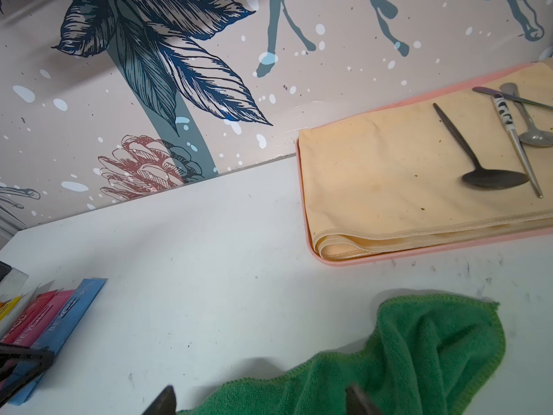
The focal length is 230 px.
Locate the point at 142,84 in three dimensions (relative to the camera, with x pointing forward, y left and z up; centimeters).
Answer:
(39.8, 24.0, 20.5)

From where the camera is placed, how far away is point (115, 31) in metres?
0.349

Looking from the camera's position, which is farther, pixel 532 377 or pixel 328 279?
pixel 328 279

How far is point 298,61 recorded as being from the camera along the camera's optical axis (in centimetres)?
38.0

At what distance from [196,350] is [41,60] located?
0.511 m

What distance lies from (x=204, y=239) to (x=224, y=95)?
0.794 feet

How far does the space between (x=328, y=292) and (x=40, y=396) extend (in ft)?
1.168

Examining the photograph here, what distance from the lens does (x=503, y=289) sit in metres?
0.205

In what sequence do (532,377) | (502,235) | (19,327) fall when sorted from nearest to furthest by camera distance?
1. (532,377)
2. (502,235)
3. (19,327)

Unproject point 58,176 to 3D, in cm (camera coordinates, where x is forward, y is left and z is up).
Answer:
(51.6, 51.7, 6.8)

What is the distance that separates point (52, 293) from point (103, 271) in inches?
3.74

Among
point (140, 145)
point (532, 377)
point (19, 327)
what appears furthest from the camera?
point (140, 145)

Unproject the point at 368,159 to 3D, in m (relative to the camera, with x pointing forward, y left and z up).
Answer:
(0.341, -0.130, 0.063)

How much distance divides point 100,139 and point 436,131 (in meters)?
0.604

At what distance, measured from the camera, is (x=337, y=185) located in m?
0.323

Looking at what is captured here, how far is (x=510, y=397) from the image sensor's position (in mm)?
166

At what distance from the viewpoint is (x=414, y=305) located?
0.204 meters

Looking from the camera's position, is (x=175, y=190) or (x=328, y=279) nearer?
(x=328, y=279)

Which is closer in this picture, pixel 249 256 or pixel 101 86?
pixel 249 256

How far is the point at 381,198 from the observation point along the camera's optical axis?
289 mm

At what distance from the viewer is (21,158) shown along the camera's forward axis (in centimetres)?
48.7

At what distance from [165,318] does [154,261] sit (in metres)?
0.099

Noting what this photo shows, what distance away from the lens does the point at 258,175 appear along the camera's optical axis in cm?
41.4
